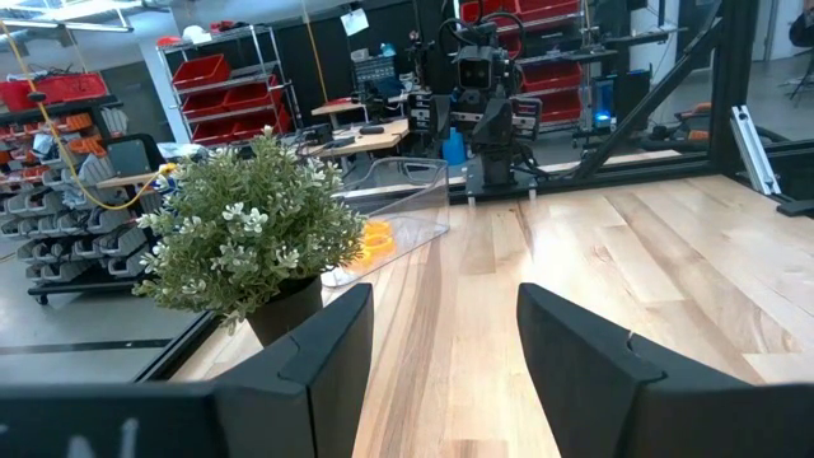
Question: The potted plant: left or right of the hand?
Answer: Left

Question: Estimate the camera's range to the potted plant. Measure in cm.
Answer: 31 centimetres

